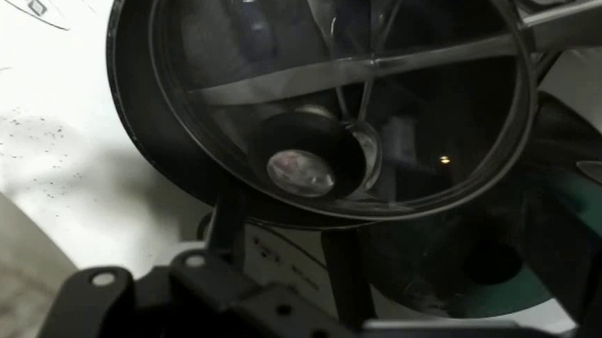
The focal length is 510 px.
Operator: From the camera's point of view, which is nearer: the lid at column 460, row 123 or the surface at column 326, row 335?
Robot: The surface at column 326, row 335.
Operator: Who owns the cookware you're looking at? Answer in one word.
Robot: Unknown
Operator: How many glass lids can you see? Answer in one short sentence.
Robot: I can see one glass lid.
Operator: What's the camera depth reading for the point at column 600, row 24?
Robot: Approx. 19.8 cm.
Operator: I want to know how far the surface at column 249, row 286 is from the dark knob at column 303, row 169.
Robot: Approx. 12.0 cm.
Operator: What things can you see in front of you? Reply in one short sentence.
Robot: I can see a glass lid with a dark knob on a dark pan, a dark green round object, a white surface and parts of a black gripper.
